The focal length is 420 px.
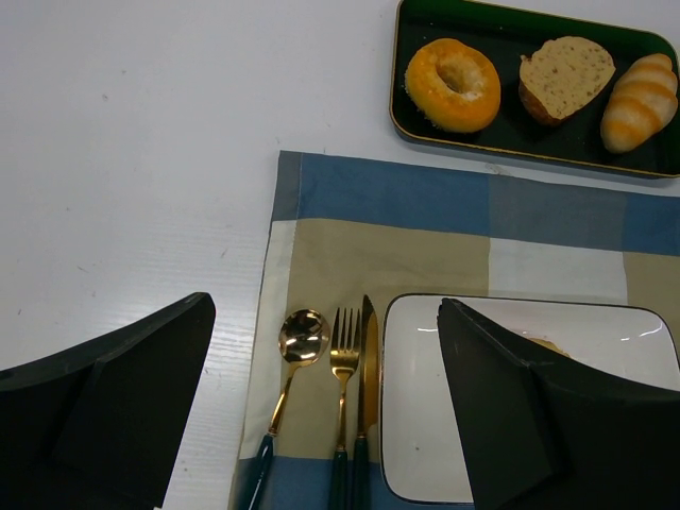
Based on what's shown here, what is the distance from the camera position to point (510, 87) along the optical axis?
43.6 cm

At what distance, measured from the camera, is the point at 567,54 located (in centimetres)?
43.0

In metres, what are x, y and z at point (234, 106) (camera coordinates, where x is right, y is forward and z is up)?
(-0.103, 0.404, 0.148)

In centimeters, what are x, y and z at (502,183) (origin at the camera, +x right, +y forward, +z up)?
(15.4, 39.6, 7.2)

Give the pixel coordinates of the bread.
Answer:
(549, 344)

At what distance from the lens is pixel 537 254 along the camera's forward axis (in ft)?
1.26

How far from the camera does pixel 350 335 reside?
0.35m

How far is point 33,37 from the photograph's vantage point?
1.327 ft

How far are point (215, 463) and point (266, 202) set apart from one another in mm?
219

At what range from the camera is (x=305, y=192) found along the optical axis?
371 mm

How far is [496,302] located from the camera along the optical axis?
346 millimetres

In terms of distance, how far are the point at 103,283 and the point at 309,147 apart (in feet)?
0.71

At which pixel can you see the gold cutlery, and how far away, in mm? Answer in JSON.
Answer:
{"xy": [342, 362], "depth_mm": 342}

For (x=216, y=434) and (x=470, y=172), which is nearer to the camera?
(x=216, y=434)

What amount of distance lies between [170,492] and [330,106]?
36.2cm

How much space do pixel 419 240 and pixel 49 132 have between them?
352mm

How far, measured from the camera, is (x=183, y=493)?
0.31m

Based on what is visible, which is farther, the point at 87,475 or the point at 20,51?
the point at 20,51

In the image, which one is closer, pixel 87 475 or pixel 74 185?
pixel 87 475
